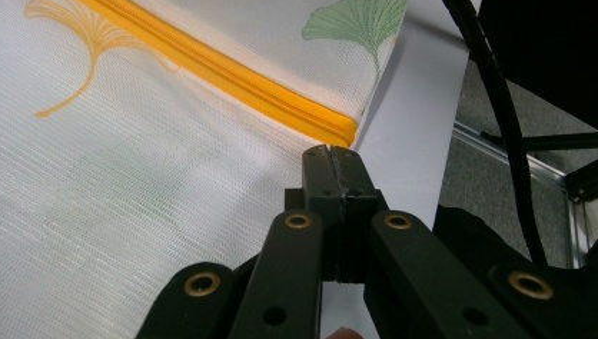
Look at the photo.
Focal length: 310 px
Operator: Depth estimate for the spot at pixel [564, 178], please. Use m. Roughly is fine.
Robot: Roughly 1.07 metres from the viewpoint.
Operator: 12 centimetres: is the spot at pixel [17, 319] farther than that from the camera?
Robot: No.
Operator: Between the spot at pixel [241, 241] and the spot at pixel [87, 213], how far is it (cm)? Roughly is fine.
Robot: They're about 4 centimetres apart.
